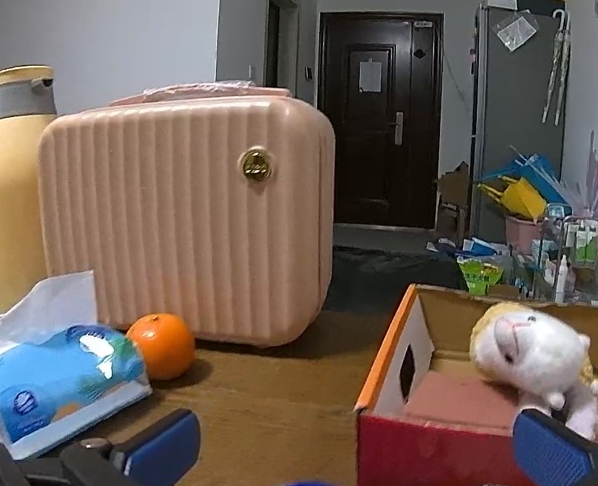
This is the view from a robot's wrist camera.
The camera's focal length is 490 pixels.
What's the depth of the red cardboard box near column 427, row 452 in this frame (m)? roughly 0.231 m
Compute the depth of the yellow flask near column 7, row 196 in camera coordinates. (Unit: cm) roughly 51.4 cm
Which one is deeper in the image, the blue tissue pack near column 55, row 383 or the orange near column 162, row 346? the orange
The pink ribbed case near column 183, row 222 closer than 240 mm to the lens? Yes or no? no
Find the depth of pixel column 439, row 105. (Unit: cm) roughly 446.3 cm
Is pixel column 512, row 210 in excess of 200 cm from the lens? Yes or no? yes
